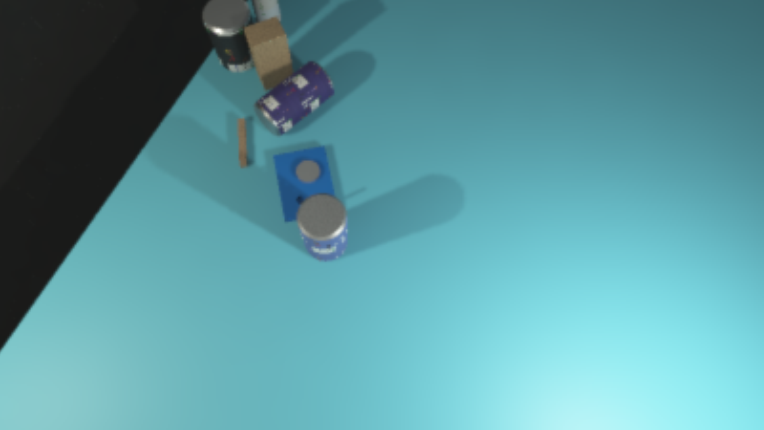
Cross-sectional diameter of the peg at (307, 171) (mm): 37 mm
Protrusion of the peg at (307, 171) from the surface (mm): 7 mm
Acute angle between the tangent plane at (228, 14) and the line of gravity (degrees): 90°
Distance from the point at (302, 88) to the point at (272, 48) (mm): 75 mm
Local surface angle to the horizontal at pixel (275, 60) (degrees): 90°
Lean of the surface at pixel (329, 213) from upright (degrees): 90°
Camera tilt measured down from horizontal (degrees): 71°
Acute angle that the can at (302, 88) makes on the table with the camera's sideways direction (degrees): 43°
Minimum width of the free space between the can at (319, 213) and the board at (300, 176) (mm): 9 mm
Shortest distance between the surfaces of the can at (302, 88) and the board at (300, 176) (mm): 28 mm
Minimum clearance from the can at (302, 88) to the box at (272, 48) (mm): 13 mm
